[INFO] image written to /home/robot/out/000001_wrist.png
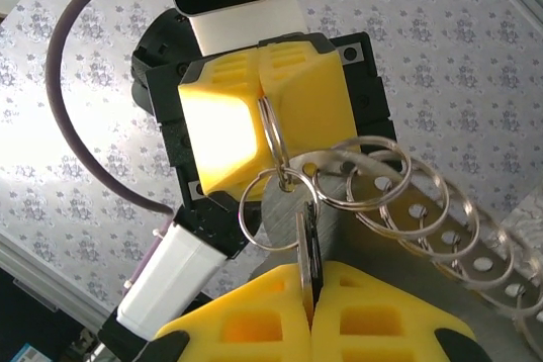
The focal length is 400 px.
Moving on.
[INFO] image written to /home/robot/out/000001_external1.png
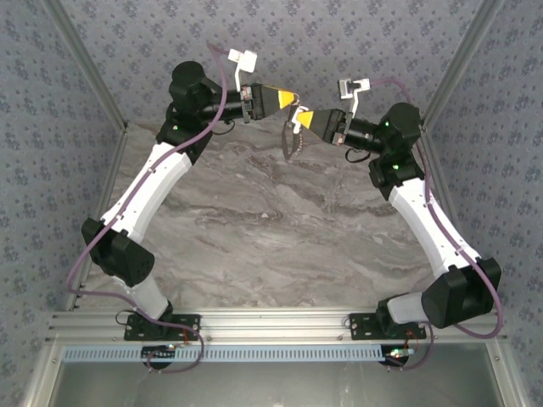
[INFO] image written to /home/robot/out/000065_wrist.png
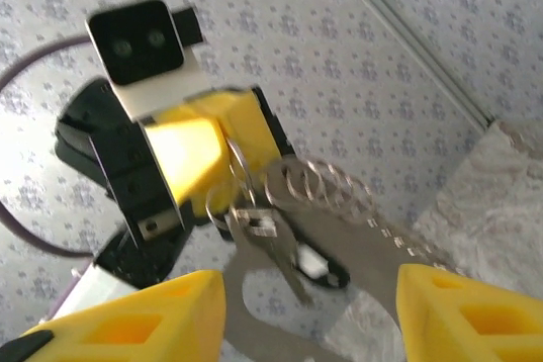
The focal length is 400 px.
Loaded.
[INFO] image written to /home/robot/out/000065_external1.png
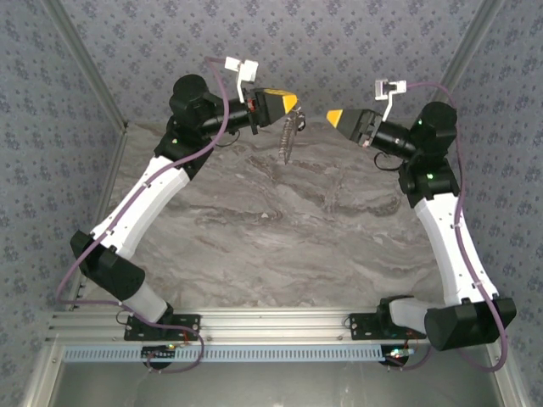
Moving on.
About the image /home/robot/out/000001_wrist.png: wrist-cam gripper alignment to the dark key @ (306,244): Left: 0.1 centimeters, up: 1.6 centimeters.
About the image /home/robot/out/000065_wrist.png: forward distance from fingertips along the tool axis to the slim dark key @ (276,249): 5.0 centimeters.
